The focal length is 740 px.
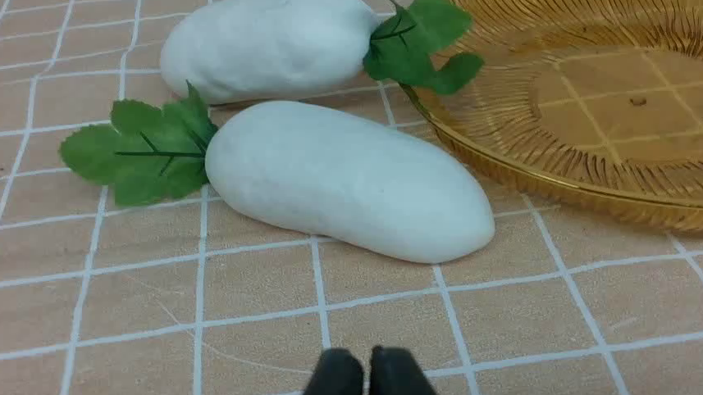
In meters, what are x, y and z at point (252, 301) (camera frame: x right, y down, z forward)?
(-0.037, 0.039, 0.278)

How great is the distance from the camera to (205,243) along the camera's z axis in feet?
0.996

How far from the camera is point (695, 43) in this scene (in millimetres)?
403

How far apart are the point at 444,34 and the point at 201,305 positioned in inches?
6.29

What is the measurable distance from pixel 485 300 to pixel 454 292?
12 millimetres

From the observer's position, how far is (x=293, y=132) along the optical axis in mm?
292

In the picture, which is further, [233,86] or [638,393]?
[233,86]

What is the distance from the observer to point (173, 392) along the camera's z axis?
0.249 metres

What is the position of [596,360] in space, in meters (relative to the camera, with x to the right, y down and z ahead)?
(0.082, 0.055, 0.249)

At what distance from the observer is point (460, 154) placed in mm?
315

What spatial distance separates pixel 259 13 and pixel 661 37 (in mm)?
222

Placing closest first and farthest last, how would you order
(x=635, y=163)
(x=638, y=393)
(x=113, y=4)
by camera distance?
(x=638, y=393), (x=635, y=163), (x=113, y=4)

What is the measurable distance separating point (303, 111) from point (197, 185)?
0.063 meters

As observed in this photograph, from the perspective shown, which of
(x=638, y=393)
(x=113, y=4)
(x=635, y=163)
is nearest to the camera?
(x=638, y=393)

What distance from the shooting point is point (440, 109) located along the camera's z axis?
35.5 centimetres

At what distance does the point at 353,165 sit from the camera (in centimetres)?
27.7

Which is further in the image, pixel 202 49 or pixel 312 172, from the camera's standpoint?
pixel 202 49

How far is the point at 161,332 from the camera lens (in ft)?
0.885

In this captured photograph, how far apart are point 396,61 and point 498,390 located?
0.507 ft

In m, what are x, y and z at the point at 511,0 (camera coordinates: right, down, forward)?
(0.088, -0.109, 0.414)

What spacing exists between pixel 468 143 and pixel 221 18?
0.136m

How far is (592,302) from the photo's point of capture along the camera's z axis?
0.268 metres

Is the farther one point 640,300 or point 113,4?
point 113,4
